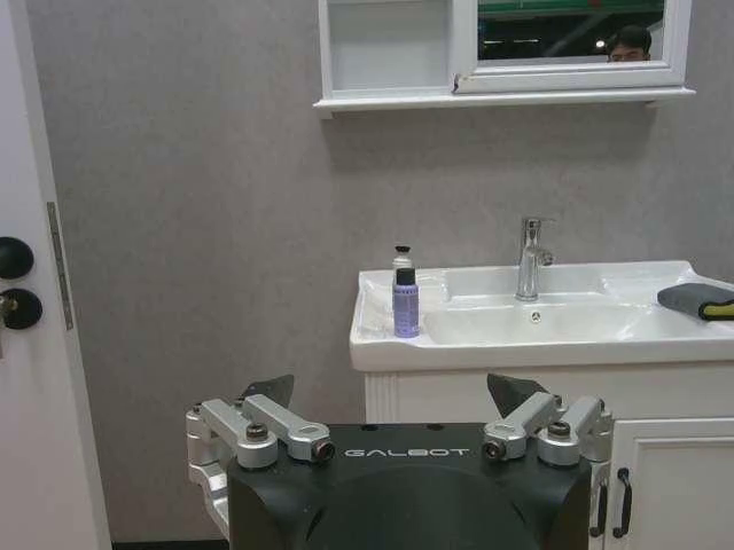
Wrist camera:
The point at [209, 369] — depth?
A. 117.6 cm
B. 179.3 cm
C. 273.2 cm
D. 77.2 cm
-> A.
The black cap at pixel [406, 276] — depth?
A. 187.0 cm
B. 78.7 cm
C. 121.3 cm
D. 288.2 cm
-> B.
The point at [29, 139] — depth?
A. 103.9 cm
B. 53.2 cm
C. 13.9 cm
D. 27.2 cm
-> B.
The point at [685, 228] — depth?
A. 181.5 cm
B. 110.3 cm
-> B.
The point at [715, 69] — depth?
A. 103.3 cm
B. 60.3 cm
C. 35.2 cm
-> A.
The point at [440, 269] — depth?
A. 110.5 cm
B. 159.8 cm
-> A.
